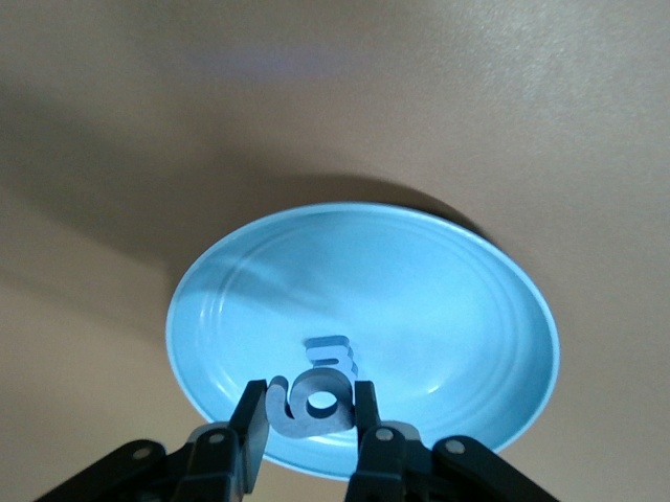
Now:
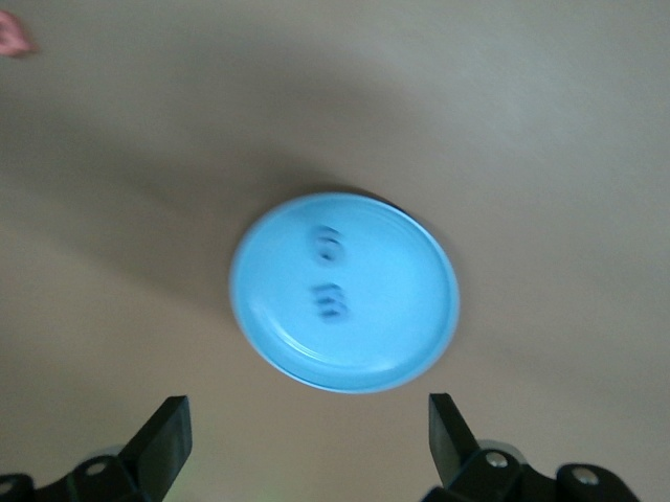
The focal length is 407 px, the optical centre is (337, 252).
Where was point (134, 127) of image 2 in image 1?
out of view
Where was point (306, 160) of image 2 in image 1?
[299, 124]
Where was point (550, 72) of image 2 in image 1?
out of view
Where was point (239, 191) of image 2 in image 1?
[169, 177]
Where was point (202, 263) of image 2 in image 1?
[115, 290]
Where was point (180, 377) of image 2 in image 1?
[103, 432]
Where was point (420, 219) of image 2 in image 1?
[504, 242]
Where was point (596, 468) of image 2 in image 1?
on the gripper
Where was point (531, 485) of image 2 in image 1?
on the gripper
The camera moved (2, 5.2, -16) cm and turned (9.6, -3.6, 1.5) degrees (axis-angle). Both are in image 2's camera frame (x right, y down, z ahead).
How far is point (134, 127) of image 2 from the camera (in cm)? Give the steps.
Match in image 1: out of view, so can't triangulate
Estimated depth ≈ 34.3 cm
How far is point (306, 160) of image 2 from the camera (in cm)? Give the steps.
Match in image 1: (299, 124)
Lens distortion: small
With the camera's turn undone = (299, 124) rotated by (-9.6, 3.6, -1.5) degrees = (323, 197)
Parallax in y = 197 − 160 = 37 px
Pixels from centre = 197 − 252 = -55 px
Depth = (focal length × move down − pixels from centre × move ahead) ÷ parallax = (407 × 5.2 − (-55) × (-16)) ÷ 37 = (2116.4 − 880) ÷ 37 = 1236.4 ÷ 37 = 33.4 cm
